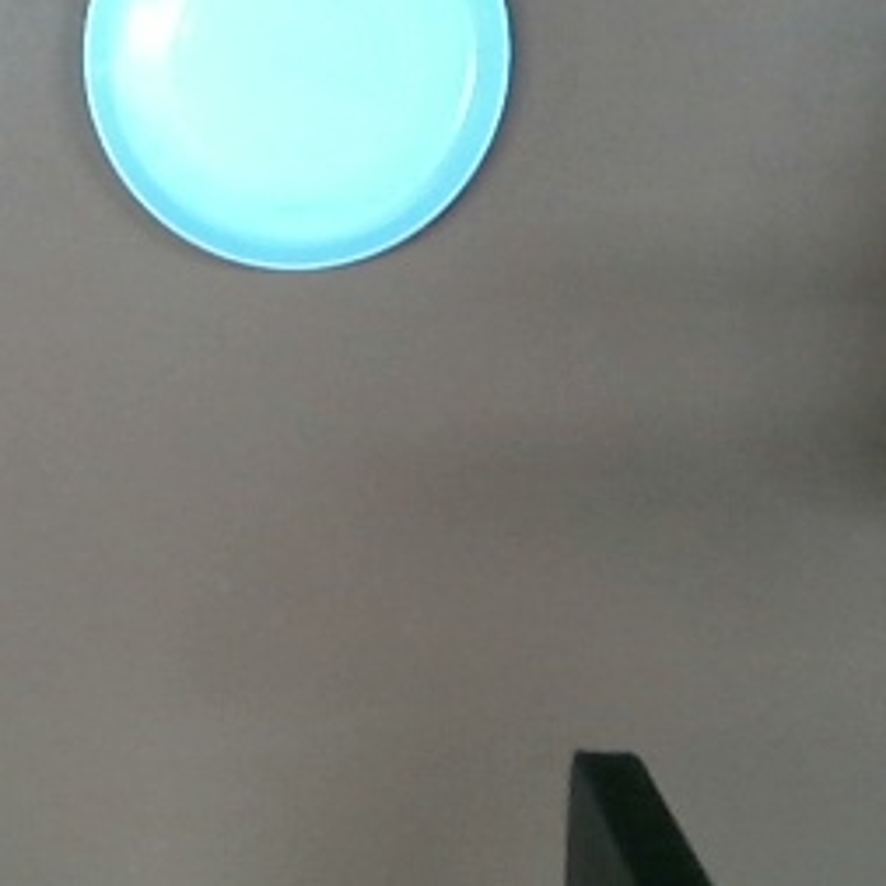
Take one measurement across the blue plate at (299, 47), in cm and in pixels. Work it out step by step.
True span ≈ 18.5 cm
Edges: (85, 54), (509, 54)
Apparent span = 509 - 85 = 424 px
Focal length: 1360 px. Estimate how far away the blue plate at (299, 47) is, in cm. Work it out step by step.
Distance from the camera = focal length × true span / apparent span = 1360 × 18.5 / 424 = 59.3 cm
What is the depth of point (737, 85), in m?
0.602
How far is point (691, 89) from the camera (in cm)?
60.3
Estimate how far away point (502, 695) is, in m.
0.647
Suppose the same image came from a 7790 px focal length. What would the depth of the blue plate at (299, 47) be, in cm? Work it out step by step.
Distance from the camera = focal length × true span / apparent span = 7790 × 18.5 / 424 = 339.9 cm
